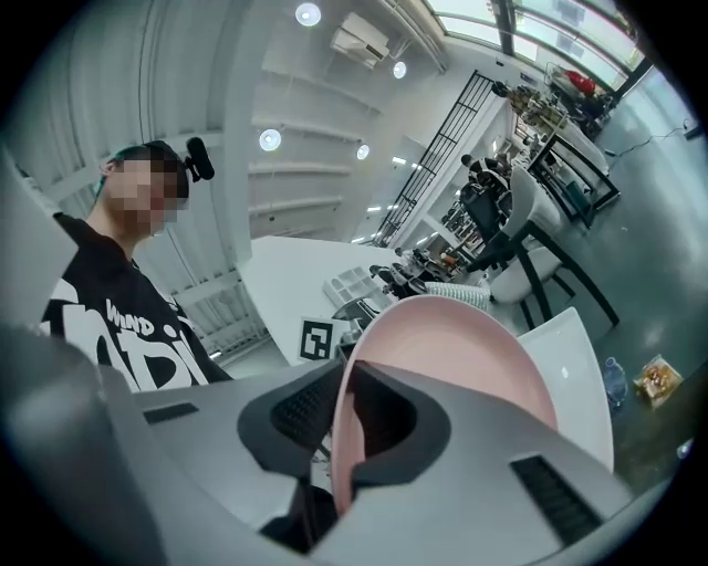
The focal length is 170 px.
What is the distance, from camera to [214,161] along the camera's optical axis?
1.004m

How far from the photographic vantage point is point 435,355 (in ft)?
0.480

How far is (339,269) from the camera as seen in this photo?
3.498 m

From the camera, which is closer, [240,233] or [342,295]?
[240,233]

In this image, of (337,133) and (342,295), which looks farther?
(337,133)

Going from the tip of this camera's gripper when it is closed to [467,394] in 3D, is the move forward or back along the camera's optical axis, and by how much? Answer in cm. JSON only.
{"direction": "back", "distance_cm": 4.8}

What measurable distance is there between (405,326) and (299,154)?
200.18 inches

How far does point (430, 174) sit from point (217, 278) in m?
5.851

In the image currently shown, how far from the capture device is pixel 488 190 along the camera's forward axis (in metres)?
1.221

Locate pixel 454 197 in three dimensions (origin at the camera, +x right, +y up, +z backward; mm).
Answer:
(3115, 2507, -4334)

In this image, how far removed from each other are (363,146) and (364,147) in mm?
62

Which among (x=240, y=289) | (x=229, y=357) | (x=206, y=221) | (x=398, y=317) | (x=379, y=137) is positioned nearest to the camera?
(x=398, y=317)

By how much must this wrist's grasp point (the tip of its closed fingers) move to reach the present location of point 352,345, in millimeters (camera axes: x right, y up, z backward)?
(7, -26, -83)

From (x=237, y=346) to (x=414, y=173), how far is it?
7333 mm

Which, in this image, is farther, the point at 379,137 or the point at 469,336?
the point at 379,137

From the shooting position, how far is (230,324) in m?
3.032

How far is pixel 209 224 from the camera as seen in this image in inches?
56.58

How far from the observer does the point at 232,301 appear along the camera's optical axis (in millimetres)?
2622

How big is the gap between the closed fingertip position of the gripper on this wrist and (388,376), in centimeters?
3.6

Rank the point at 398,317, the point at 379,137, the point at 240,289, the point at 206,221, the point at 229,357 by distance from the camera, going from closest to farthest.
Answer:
the point at 398,317, the point at 206,221, the point at 240,289, the point at 229,357, the point at 379,137

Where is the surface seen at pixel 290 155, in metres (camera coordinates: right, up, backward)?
(-1.596, 3.194, -3.564)

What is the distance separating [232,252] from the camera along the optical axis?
1.753m

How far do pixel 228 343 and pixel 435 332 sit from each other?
478.2 centimetres

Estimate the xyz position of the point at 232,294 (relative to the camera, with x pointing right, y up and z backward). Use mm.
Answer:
(-2056, -269, -2503)

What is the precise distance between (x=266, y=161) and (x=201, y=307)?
3566 millimetres

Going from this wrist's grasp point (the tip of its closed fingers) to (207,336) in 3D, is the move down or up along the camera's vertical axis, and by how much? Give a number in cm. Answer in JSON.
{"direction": "down", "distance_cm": 114.6}

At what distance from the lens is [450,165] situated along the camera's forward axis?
3709mm
